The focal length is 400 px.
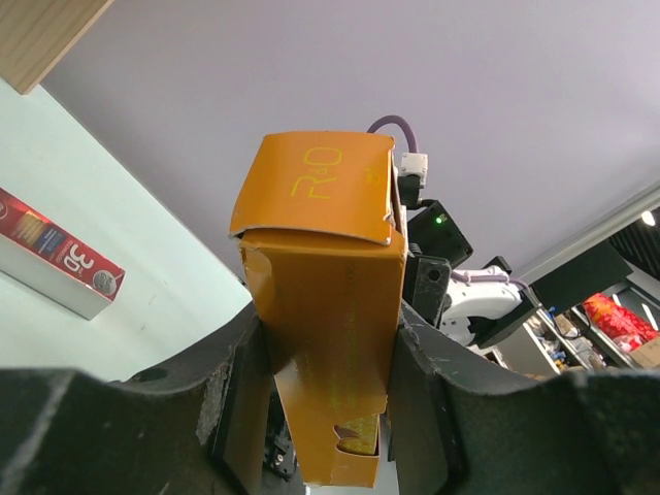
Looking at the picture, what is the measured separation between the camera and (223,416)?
7.1cm

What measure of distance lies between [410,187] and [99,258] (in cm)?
37.9

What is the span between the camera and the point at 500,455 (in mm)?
46

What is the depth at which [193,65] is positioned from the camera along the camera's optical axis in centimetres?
70.1

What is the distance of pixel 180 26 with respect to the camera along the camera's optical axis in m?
0.674

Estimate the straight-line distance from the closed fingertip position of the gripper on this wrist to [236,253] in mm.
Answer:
735

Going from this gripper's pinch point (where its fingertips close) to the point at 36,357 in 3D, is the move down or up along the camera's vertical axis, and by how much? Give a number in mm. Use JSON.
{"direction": "down", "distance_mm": 84}

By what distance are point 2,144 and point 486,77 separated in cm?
75.8

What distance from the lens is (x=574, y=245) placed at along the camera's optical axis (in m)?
0.872

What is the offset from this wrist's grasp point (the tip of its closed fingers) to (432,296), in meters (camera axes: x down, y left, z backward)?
(0.014, -0.070, -0.127)

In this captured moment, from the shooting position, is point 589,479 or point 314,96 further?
point 314,96

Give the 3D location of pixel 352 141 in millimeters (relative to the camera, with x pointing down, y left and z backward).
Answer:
(-32, -5, -117)

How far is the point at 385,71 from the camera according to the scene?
0.724 metres

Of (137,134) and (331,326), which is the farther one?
(137,134)

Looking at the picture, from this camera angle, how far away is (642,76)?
0.751 m

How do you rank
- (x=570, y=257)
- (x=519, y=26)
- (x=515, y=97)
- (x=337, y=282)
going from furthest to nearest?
(x=570, y=257), (x=515, y=97), (x=519, y=26), (x=337, y=282)

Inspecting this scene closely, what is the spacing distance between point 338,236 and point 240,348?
34 millimetres

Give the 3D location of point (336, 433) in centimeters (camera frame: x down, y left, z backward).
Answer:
(7.5, -0.1, -16.4)

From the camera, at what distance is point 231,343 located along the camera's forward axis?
0.307ft

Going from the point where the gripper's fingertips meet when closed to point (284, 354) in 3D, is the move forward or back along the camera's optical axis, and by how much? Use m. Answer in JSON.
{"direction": "back", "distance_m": 0.023}

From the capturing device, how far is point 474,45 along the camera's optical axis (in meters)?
0.715

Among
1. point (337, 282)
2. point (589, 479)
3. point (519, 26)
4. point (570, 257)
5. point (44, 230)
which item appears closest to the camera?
point (589, 479)

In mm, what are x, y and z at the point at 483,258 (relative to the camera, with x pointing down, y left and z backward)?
(17, -333, -894)

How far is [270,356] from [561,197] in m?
0.898

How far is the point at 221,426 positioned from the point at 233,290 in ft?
2.354

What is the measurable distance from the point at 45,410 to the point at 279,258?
0.065 meters

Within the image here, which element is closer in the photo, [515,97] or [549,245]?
[515,97]
